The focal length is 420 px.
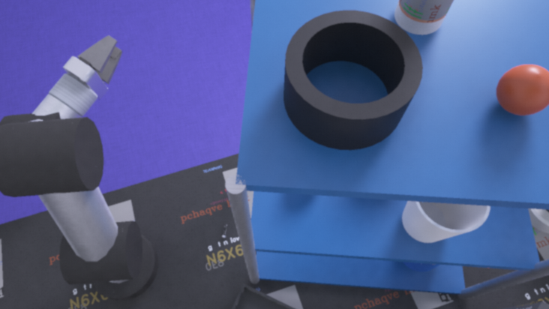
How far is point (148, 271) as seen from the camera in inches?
26.91

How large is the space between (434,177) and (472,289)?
0.425 metres

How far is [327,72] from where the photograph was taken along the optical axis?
14.55 inches

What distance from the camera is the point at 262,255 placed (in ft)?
2.362

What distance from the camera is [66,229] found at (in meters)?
0.523

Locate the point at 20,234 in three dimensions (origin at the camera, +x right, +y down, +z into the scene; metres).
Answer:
(-0.464, 0.146, 0.743)

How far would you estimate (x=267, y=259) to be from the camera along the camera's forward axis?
28.21 inches

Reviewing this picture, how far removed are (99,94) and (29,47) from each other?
121.7 centimetres

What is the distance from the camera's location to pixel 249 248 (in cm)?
48.1

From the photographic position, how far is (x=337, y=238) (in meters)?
0.520

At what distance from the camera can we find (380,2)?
40.6cm

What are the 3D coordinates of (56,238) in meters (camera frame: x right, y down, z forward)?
(-0.395, 0.153, 0.741)

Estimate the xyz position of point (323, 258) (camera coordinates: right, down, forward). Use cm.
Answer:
(8.4, 17.8, 71.9)

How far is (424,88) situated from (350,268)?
1.409ft

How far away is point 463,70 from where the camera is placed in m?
0.371
